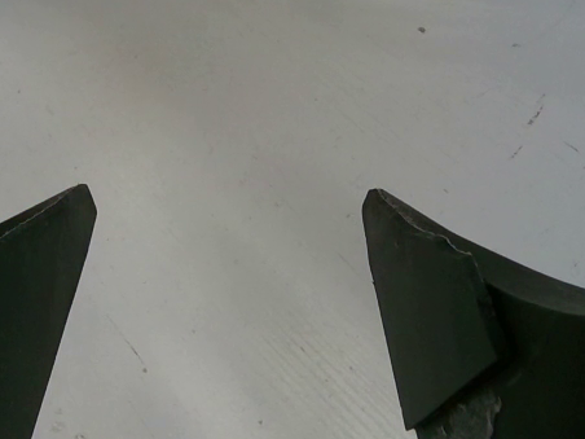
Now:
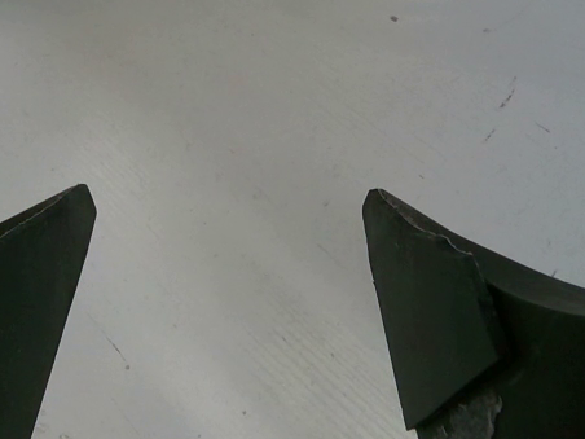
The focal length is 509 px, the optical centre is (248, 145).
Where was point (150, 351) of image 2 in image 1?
[168, 355]
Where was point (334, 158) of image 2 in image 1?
[358, 169]
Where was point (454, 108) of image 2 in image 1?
[481, 122]
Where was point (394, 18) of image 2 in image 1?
[421, 29]
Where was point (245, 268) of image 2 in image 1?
[265, 276]
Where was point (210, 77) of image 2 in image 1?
[235, 81]
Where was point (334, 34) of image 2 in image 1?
[361, 43]
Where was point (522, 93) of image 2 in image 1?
[550, 111]
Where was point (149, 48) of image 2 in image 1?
[175, 50]
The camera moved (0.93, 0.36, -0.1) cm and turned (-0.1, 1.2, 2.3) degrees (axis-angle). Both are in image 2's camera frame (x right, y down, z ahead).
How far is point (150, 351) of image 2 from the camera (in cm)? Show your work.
In image 1: (168, 355)
Lens distortion: small
Corrected for the turn = (168, 355) rotated by (0.1, -1.2, -2.3) degrees = (166, 358)
Parallax in x = 166 − 150 = 16 px
Pixels from centre = 166 − 248 = -82 px
Depth = (focal length × move right − pixels from centre × move ahead) ÷ parallax = (509 × 0.93 − (-82) × (-0.1)) ÷ 16 = (473.37 − 8.2) ÷ 16 = 465.17 ÷ 16 = 29.1 cm
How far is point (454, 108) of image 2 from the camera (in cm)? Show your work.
In image 1: (481, 122)
Lens distortion: small
Corrected for the turn = (481, 122) rotated by (0.1, -1.2, -2.3) degrees = (467, 112)
Parallax in x = 467 − 454 = 13 px
Pixels from centre = 467 − 248 = 219 px
Depth = (focal length × move right − pixels from centre × move ahead) ÷ parallax = (509 × 0.93 − 219 × (-0.1)) ÷ 13 = (473.37 − (-21.9)) ÷ 13 = 495.27 ÷ 13 = 38.1 cm
